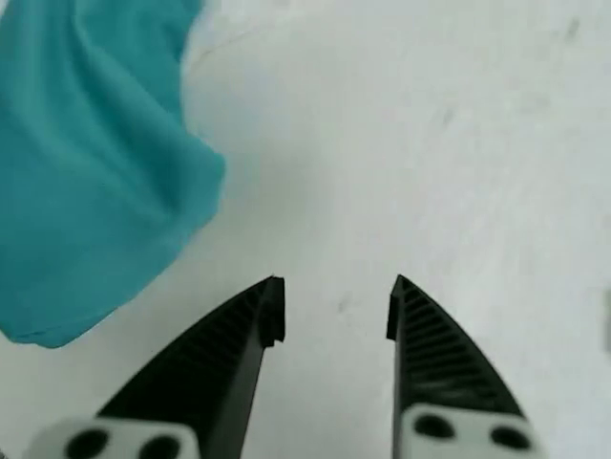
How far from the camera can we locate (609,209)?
7.13 inches

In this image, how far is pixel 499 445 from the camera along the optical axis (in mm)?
74

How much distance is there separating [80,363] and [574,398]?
0.233 m

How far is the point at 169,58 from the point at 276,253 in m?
0.114

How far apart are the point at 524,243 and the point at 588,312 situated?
3.7cm

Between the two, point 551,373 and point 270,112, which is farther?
point 270,112

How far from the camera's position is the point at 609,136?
18.5 centimetres

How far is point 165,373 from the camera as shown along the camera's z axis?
0.090 meters

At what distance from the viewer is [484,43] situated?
20.1cm

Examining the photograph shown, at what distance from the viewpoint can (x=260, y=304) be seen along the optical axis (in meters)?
0.116

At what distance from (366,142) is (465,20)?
0.073 m

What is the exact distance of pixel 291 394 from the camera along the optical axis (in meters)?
0.201

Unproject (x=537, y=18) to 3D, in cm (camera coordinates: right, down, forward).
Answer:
(10.6, -9.6, 19.7)

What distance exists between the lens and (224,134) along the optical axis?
0.224 metres

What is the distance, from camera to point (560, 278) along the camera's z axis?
18.2 centimetres

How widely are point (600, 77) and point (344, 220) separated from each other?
0.128m

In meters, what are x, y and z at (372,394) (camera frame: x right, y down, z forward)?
(0.030, 0.073, 0.193)

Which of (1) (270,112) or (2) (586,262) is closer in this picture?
(2) (586,262)

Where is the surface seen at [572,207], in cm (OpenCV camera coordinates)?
(11.4, -1.0, 18.4)

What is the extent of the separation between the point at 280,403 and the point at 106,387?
9.2cm

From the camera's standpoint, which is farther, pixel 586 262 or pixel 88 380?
pixel 88 380
